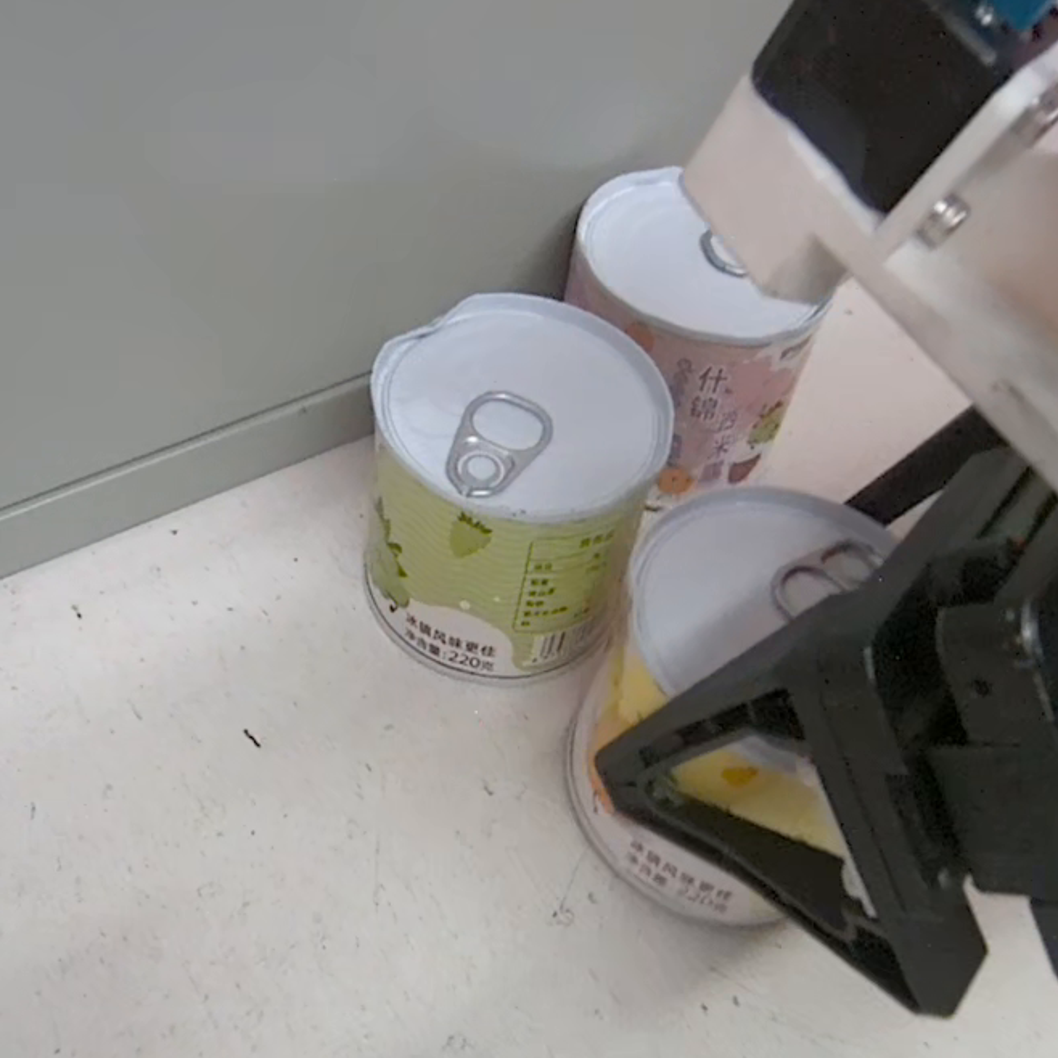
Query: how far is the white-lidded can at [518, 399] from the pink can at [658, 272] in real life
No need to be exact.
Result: 7 cm
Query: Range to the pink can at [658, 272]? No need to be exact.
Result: 30 cm
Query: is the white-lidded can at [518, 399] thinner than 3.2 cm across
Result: No
